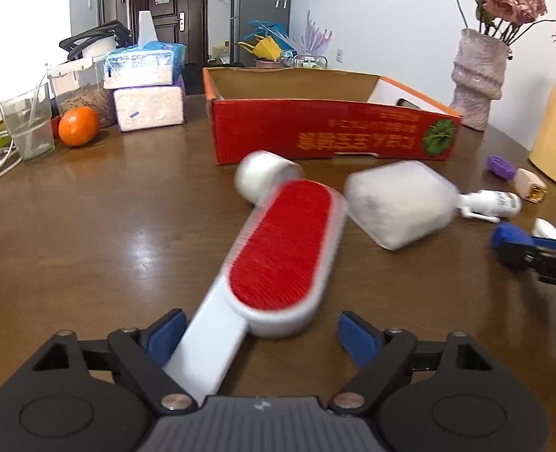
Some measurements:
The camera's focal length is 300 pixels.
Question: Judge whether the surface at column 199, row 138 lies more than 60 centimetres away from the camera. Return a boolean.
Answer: false

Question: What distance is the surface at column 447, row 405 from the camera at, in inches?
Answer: The camera is 2.0 inches from the surface at column 447, row 405.

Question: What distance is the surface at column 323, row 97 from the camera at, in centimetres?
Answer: It's about 49.5 centimetres away.

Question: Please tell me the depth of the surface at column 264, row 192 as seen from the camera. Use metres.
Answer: The depth is 0.220 metres.

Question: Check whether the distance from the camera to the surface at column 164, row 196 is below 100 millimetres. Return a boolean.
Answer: false

